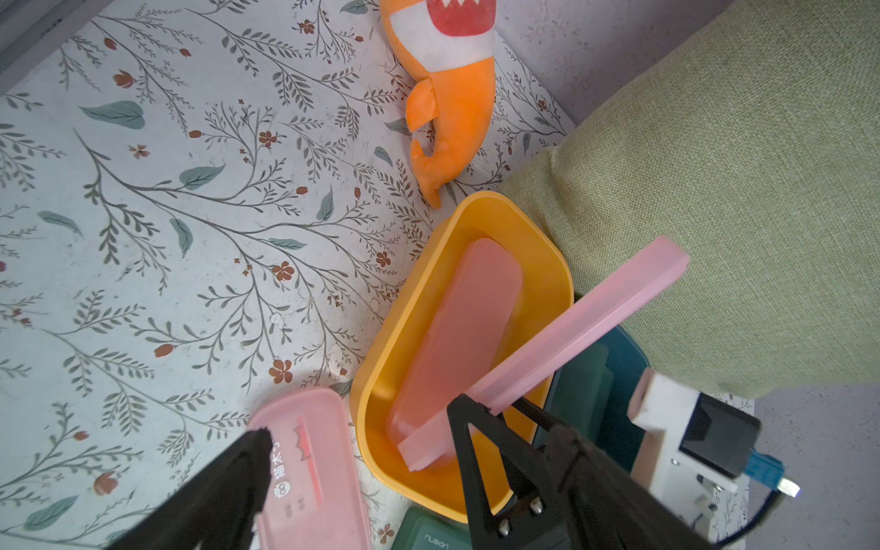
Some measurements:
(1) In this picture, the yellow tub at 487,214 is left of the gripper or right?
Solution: right
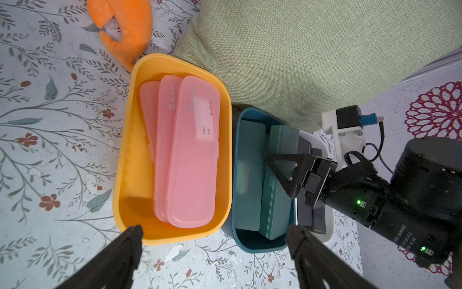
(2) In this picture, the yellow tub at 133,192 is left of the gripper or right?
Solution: left
